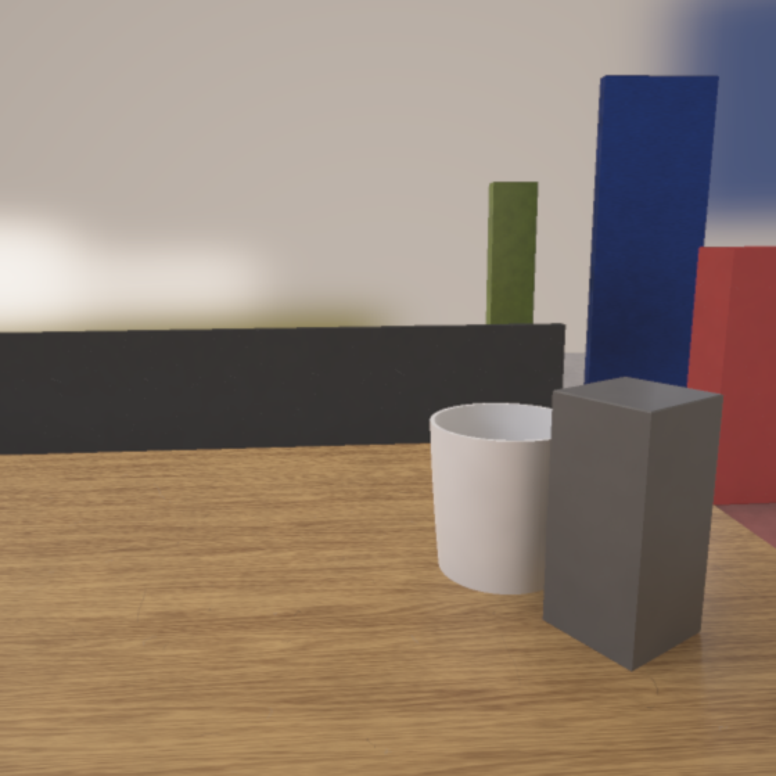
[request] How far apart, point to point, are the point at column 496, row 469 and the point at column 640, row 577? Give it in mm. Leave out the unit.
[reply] 103
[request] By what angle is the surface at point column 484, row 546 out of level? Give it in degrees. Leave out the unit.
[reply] 86
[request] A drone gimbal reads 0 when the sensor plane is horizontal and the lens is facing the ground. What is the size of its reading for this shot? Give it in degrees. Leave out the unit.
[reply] 78
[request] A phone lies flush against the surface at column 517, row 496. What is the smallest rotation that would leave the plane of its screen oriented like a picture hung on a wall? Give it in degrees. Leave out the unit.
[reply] 3
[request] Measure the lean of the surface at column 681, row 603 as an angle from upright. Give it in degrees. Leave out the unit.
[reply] 0
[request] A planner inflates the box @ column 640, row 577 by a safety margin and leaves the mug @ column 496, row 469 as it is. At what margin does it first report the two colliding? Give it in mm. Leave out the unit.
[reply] 19
